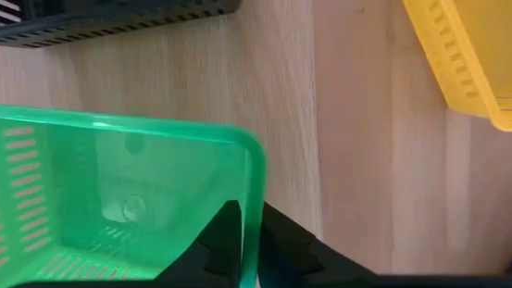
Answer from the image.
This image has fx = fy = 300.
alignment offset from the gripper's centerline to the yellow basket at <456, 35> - 10.8 cm right / 6.4 cm up.
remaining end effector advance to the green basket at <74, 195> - 7.9 cm.
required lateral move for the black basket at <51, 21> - Left.
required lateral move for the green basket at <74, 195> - Left.
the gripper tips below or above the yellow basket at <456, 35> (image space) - Below.
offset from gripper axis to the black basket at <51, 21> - 10.0 cm left / 7.2 cm up.
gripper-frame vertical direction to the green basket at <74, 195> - Down.
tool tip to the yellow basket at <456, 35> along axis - 6.6 cm.
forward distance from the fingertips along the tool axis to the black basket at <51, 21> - 7.9 cm.
